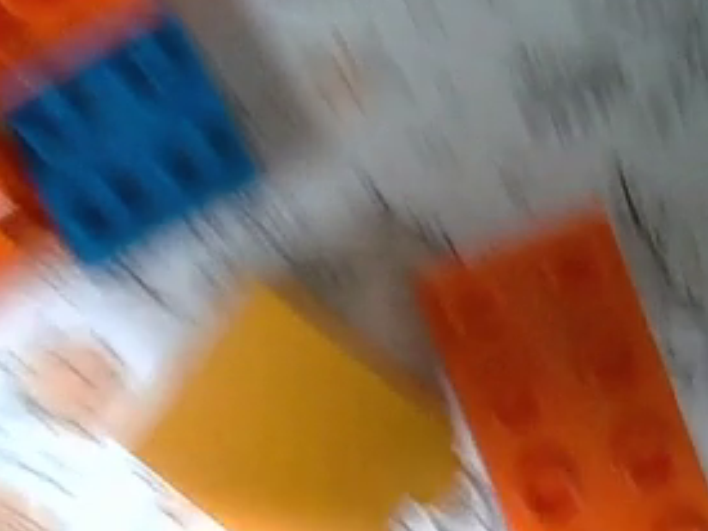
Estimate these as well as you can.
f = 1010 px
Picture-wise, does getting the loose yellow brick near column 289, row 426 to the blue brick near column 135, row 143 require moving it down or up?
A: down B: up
B

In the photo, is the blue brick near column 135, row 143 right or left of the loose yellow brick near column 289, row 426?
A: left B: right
A

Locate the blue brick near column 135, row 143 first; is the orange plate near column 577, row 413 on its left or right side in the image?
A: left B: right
B

